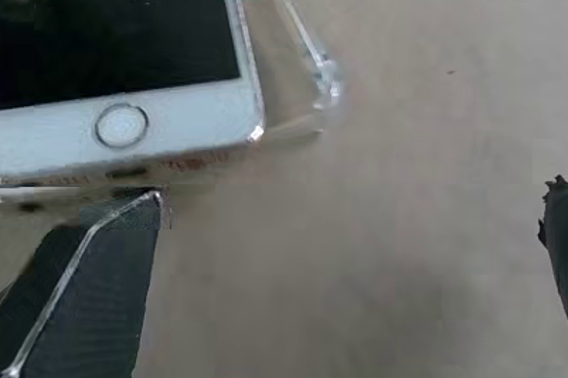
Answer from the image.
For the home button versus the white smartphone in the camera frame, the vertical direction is down.
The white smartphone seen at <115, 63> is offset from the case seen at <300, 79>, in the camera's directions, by 4 centimetres to the left, 0 centimetres up and 2 centimetres back.
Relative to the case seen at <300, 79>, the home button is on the left in the image.
